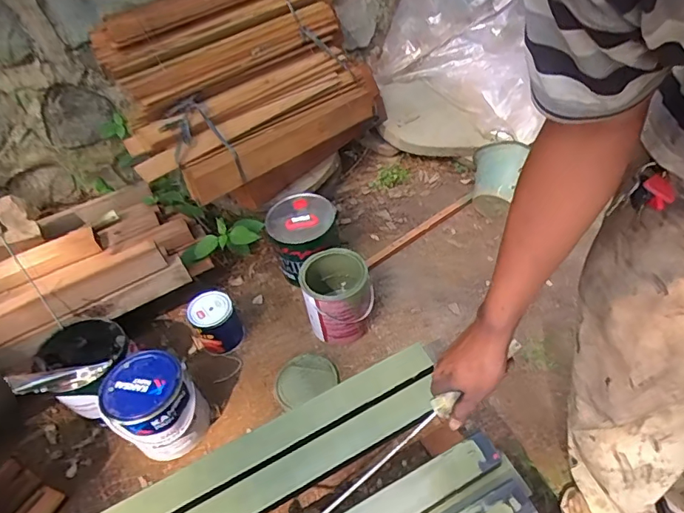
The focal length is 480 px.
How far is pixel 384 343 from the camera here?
4.079ft

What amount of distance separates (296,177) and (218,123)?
27.2 cm

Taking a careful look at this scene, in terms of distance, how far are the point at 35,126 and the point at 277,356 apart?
2.977 ft

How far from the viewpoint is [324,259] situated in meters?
1.226

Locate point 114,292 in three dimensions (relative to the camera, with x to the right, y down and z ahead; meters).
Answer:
(-0.539, 0.086, 1.206)

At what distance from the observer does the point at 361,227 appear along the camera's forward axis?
1520mm

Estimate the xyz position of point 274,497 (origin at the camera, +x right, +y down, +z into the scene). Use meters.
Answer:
(-0.103, 0.376, 0.764)

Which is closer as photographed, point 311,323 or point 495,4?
point 311,323

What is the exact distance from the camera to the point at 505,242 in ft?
1.593

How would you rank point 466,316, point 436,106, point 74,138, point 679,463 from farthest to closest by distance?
1. point 436,106
2. point 74,138
3. point 466,316
4. point 679,463

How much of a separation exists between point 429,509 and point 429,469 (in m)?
0.056

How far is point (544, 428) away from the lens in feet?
3.362

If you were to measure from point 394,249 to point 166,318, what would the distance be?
0.673 m

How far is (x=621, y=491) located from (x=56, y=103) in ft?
5.179

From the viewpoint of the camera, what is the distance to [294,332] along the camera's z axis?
4.233 ft

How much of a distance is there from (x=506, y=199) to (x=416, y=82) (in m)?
0.726

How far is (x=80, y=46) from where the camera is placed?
131.3cm

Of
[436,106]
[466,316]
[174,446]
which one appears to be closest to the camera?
[174,446]

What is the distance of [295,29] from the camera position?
140.3cm

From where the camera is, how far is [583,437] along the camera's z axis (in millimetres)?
713

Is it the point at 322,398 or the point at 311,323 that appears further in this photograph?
the point at 311,323

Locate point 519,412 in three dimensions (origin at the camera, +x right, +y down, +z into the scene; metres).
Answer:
(0.398, 0.350, 1.054)
